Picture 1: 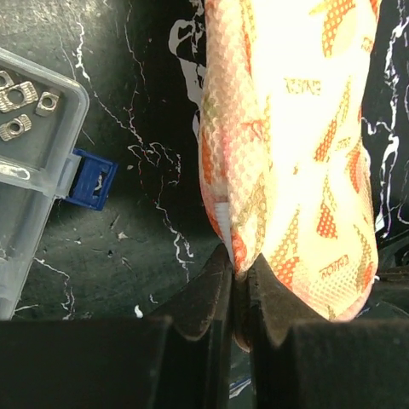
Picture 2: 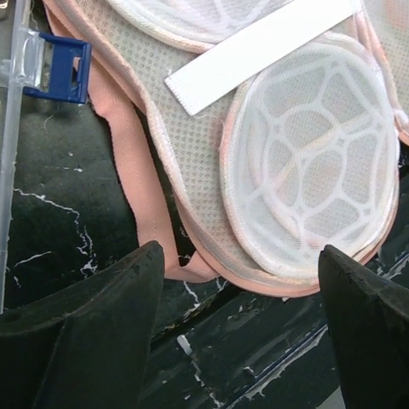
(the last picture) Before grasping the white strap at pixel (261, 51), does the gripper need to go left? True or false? false
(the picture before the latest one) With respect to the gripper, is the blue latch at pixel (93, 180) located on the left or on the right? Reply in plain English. Looks like left.
